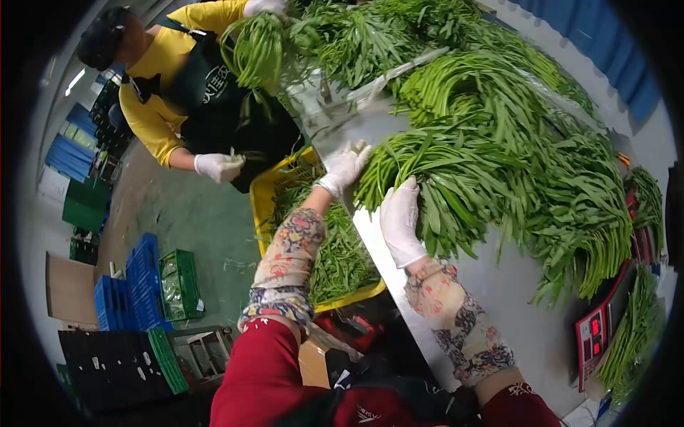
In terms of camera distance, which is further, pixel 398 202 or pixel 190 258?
pixel 190 258

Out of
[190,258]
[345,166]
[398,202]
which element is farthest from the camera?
[190,258]

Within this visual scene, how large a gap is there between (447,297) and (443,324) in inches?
1.60

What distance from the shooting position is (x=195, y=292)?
1464 millimetres

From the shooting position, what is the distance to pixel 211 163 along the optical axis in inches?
17.48

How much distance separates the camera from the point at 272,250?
11.97 inches

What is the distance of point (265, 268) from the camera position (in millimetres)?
282

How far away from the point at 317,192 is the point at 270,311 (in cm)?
23.2

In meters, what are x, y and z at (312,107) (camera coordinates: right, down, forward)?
(-0.111, -0.338, 0.611)

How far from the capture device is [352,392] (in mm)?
212

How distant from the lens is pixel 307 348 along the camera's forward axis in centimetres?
54.1

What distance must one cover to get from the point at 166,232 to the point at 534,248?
2.610 m

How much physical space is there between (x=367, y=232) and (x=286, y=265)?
22.9 centimetres

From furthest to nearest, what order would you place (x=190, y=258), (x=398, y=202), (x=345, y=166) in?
(x=190, y=258) > (x=345, y=166) > (x=398, y=202)

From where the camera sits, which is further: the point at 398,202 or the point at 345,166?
the point at 345,166

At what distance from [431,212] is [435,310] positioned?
179 millimetres

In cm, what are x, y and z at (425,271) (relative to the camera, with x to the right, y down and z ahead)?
(10.7, 7.7, 28.5)

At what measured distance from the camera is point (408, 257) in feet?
1.013

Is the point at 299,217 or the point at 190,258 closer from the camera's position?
the point at 299,217

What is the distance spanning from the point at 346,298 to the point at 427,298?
0.421 meters

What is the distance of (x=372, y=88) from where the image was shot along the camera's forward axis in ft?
1.750

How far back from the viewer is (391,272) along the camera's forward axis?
1.466 ft

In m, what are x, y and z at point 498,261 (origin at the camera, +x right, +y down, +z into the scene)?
(0.328, 0.098, 0.391)
